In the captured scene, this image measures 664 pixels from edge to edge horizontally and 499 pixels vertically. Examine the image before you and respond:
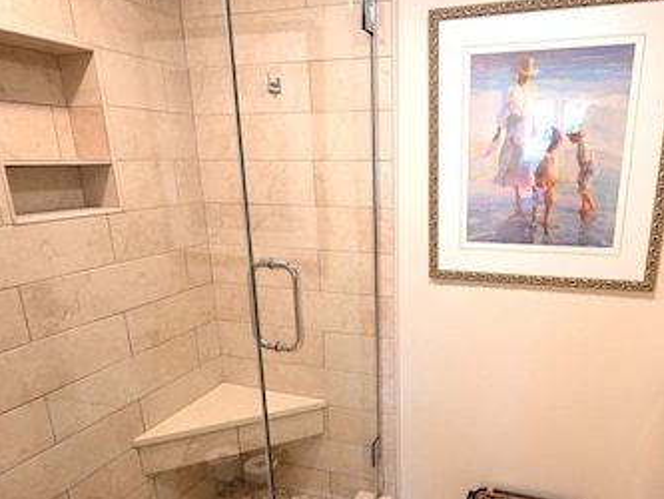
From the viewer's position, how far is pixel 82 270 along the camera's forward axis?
1731 millimetres

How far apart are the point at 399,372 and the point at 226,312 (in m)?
0.79

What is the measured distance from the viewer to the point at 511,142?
1.52 meters

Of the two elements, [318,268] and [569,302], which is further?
[318,268]

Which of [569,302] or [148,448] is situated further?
[148,448]

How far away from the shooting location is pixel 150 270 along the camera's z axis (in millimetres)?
1963

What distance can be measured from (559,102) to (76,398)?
1769mm

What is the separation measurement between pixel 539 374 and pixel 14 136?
5.92 feet

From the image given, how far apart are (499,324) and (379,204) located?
60cm

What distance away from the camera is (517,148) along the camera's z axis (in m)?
1.51

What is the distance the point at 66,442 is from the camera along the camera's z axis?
1.64m

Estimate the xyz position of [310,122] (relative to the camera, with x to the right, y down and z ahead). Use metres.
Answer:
(-0.06, -0.43, 1.85)

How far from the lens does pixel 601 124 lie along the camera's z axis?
54.7 inches

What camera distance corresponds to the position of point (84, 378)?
172 centimetres

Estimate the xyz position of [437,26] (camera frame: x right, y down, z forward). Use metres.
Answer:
(0.34, -0.67, 1.57)

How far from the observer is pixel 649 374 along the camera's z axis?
1.42 meters

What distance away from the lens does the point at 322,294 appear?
187 cm

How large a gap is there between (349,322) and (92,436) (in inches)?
37.3

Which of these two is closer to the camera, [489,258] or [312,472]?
[489,258]

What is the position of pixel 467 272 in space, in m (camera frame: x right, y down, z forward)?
(0.47, 0.08, 1.64)

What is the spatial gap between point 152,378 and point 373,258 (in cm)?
96
